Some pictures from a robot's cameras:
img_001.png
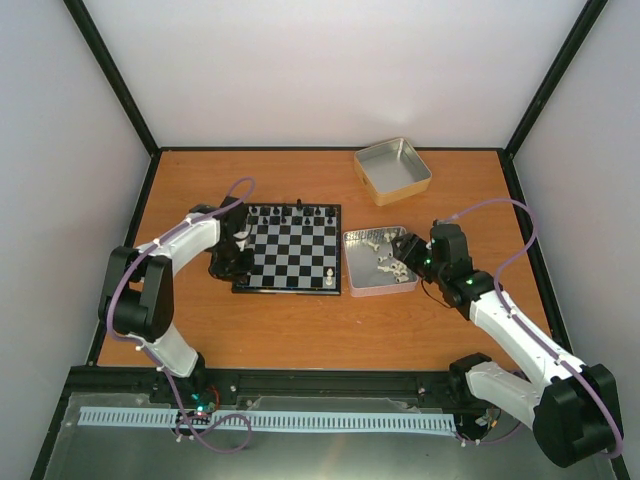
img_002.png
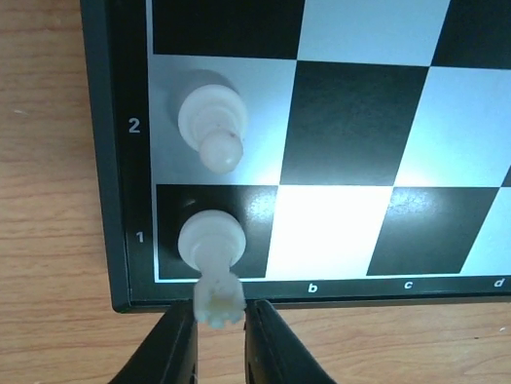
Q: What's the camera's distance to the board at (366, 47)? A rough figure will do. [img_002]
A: 0.08 metres
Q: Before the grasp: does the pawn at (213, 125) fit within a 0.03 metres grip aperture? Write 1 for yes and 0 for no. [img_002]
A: 1
